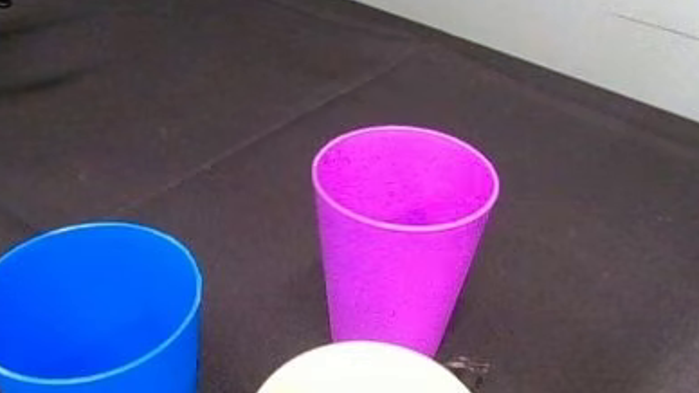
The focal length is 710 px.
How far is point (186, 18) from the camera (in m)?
0.55
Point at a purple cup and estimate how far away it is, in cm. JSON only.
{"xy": [406, 193], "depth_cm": 28.3}
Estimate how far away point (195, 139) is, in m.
0.41
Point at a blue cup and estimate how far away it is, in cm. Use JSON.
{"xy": [81, 323], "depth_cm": 23.3}
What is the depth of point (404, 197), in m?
0.28
